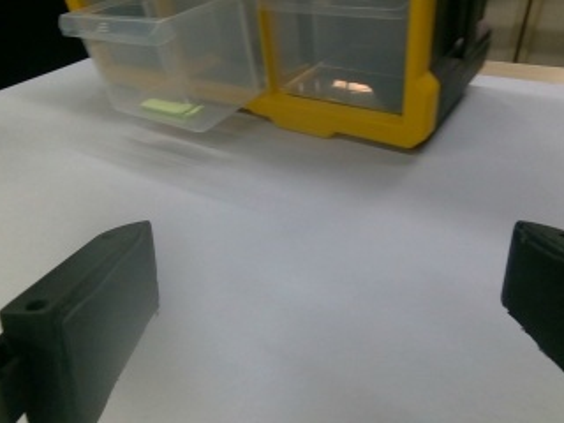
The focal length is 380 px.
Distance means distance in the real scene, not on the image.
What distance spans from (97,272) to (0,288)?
193 millimetres

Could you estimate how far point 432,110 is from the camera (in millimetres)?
243

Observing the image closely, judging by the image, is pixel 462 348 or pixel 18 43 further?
pixel 18 43

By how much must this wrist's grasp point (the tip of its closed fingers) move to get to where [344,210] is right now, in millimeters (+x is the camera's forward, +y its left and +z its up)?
(121, -26, 9)

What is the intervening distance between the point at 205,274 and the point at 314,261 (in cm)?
5.9

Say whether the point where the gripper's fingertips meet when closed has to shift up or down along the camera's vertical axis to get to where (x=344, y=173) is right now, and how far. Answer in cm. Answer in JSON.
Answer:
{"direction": "up", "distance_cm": 3.4}

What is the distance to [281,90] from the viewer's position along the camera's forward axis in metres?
0.318

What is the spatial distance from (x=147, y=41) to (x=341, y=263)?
17.9 cm

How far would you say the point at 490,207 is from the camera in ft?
0.713

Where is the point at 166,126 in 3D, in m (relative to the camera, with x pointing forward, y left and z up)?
(0.358, 0.107, 0.079)

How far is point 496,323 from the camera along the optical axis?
161 millimetres

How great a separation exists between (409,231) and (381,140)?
0.281 ft

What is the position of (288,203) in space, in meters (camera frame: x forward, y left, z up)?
(0.245, -0.004, 0.005)

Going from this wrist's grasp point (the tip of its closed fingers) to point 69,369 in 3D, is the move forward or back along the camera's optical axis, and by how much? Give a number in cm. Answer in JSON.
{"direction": "back", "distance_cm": 5.1}

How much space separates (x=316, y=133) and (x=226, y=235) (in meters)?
0.123

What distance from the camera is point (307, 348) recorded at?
16.5 centimetres

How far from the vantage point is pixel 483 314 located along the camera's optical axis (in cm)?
16.5

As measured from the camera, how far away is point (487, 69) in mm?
411

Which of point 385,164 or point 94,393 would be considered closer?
point 94,393

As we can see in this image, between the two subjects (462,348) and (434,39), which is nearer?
(462,348)

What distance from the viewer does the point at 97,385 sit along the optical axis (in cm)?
6.8

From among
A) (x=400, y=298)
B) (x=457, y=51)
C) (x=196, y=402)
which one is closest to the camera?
(x=196, y=402)

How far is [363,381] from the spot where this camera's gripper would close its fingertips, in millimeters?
73

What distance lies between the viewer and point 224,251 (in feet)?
0.718

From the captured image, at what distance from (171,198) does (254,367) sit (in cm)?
14.4

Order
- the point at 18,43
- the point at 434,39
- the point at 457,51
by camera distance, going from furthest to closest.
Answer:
the point at 18,43 > the point at 457,51 > the point at 434,39

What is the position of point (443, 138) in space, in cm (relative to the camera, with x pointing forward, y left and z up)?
(28.2, -12.1, 5.5)
